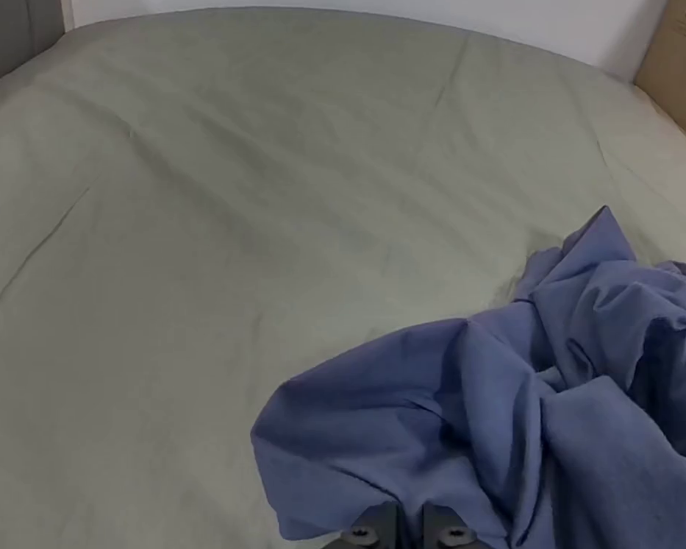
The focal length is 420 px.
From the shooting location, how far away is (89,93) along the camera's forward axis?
1.551 feet

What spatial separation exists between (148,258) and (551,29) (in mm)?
1060

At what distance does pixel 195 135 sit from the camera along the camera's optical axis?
1.241ft

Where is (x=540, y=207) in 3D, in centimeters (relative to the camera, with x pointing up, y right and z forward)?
(6.3, 17.1, 33.7)

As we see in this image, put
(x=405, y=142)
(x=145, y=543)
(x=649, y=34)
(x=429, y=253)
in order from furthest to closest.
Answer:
(x=649, y=34)
(x=405, y=142)
(x=429, y=253)
(x=145, y=543)

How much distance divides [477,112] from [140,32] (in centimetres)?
69.7

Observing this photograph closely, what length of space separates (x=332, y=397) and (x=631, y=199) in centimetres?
40.3

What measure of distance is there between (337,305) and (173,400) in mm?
106

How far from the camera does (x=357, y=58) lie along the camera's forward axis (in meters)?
0.576

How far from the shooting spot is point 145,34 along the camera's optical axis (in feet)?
2.287

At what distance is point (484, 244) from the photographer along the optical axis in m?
0.293

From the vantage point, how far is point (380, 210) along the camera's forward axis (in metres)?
0.310

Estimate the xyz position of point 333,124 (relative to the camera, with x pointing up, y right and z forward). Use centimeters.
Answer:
(15.0, -1.3, 40.6)

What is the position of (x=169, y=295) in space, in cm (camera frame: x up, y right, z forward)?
(-1.0, -10.6, 24.3)

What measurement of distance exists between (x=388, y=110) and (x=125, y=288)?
12.89 inches

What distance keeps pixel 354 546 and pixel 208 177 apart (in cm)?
30.7

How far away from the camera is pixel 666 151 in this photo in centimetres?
51.9

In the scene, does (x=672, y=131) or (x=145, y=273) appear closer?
(x=145, y=273)

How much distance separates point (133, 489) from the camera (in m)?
0.163

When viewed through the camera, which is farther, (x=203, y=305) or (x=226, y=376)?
(x=203, y=305)

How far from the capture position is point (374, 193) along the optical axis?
1.068 feet

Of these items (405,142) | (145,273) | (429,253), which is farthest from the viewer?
(405,142)
